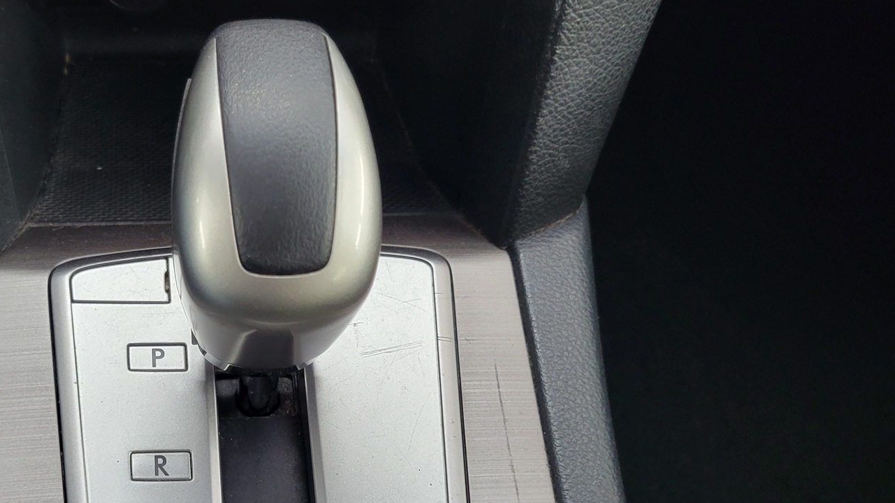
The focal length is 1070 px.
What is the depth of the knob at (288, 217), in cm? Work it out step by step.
Opposite edges: (273, 19), (271, 371)
Actual size: about 9.8 cm
Size in the image = sqrt((273 - 271)^2 + (371 - 19)^2) = 352 px
Depth = focal length * actual size / size in the image = 1070 * 9.8 / 352 = 29.8 cm
